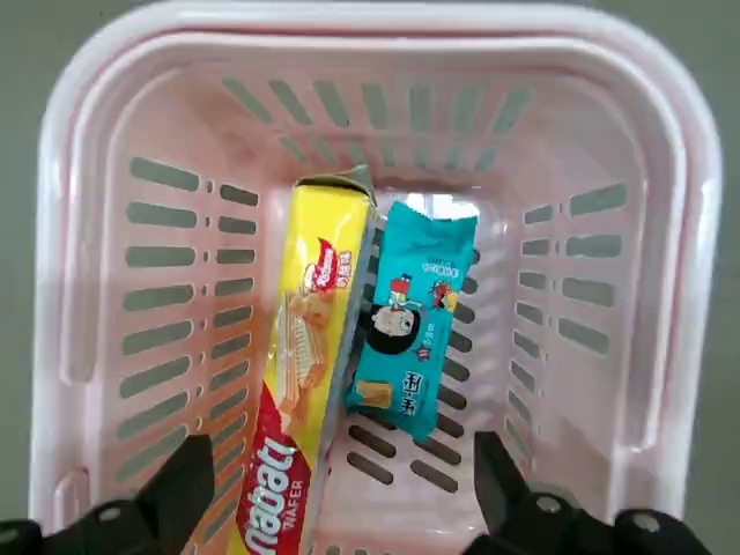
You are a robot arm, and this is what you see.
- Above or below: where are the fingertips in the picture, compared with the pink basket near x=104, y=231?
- The fingertips appear below the pink basket near x=104, y=231 in the picture.
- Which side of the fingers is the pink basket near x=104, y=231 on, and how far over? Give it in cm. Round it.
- Approximately 8 cm to the left.
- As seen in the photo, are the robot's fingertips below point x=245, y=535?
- No.
